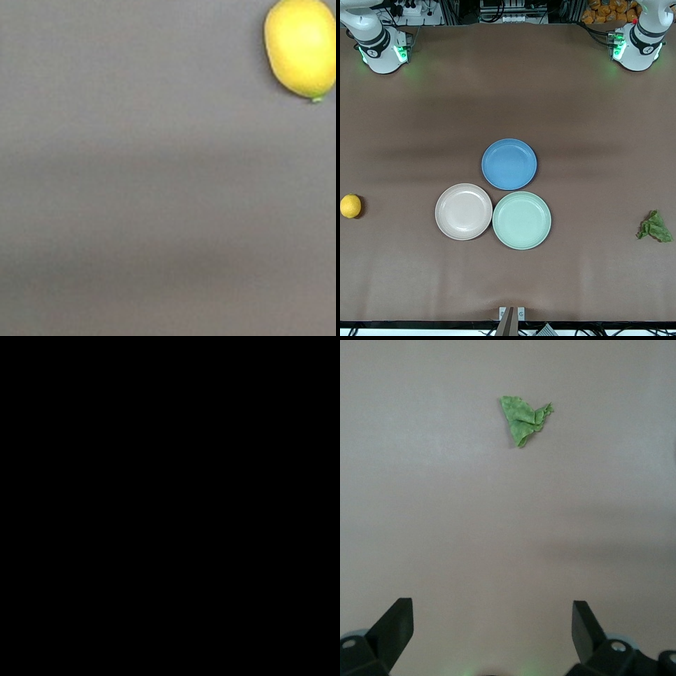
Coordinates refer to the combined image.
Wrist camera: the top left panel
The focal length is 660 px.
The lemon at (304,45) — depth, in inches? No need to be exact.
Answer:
about 21 in
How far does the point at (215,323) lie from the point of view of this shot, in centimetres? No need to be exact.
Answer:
about 64 cm
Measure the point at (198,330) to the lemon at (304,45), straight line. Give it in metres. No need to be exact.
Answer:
about 0.30 m
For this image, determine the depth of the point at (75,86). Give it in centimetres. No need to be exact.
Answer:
about 63 cm
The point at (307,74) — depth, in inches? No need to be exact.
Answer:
about 21 in
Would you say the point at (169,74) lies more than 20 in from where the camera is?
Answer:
yes
